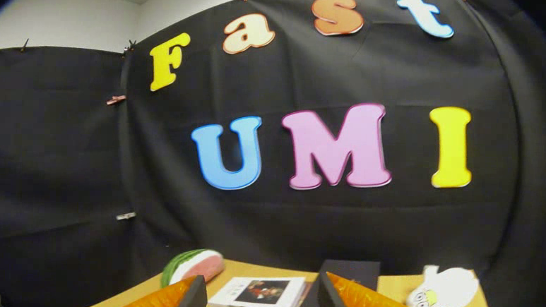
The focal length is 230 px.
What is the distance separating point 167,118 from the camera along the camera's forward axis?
1.064 m

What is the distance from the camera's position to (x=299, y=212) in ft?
2.685

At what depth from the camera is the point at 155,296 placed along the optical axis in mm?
94

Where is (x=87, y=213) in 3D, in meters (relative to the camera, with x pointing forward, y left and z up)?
(0.890, 0.979, -0.321)

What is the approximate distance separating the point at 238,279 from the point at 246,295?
12.2 centimetres

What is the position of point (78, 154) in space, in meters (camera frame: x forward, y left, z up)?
(0.930, 1.049, 0.038)

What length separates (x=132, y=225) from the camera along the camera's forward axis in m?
1.120

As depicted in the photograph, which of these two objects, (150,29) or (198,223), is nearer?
(198,223)

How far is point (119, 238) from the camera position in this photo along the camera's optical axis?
1011 mm

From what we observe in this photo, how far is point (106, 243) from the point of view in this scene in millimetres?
923

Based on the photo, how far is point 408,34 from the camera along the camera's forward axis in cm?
63.8

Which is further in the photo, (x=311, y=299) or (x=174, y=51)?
(x=174, y=51)

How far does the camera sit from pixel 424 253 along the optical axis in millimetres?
637

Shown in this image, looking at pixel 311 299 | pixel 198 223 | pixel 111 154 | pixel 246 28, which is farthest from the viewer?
pixel 111 154

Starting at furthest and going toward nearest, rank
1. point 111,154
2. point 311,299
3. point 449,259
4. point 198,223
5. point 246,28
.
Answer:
point 111,154, point 198,223, point 246,28, point 449,259, point 311,299

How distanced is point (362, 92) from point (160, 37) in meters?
1.164

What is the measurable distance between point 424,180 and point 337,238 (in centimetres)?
39.3

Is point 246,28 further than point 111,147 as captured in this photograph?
No

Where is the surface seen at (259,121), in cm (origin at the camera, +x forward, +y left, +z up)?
(86.5, 5.0, 13.8)

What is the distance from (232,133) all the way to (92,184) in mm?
860

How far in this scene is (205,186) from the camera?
0.983 m

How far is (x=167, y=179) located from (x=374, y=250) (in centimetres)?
97.3

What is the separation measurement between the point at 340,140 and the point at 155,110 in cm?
94.3
